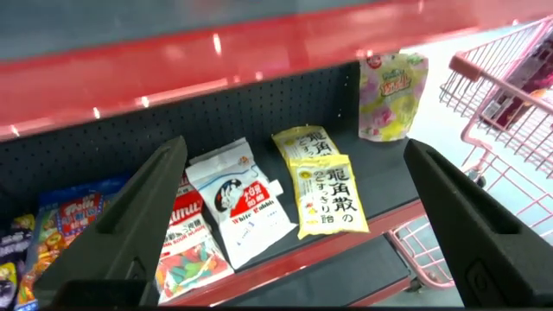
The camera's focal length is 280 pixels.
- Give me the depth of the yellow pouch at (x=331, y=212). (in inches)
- 21.1 in
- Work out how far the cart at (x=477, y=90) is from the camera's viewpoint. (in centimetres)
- 55.6 cm
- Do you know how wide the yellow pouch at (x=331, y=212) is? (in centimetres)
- 12.5 cm
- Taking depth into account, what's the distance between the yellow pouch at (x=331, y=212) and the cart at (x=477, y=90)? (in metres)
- 0.379 m
